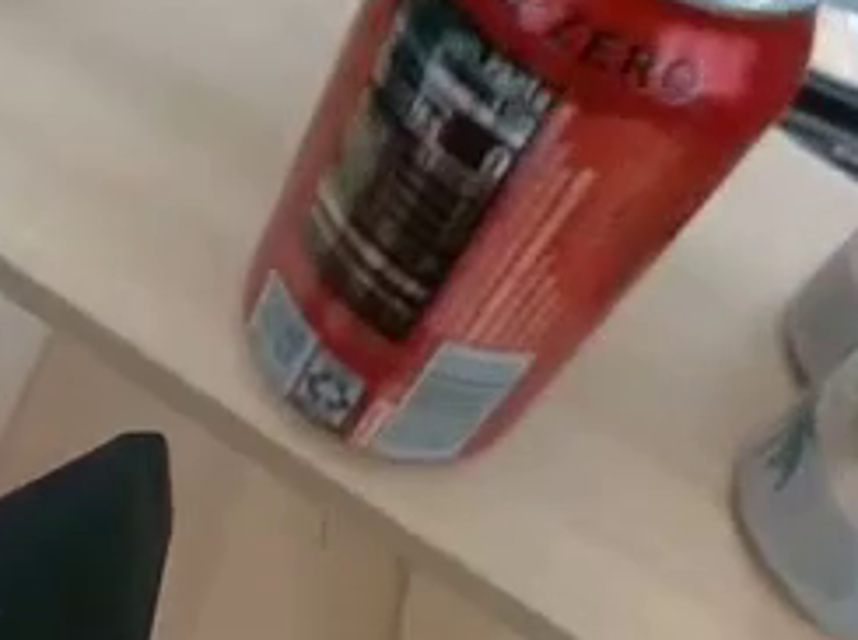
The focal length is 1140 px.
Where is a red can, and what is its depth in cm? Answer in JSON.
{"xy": [523, 96], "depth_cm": 15.4}
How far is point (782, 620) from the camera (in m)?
0.249
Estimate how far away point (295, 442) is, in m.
0.229
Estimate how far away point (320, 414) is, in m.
0.219
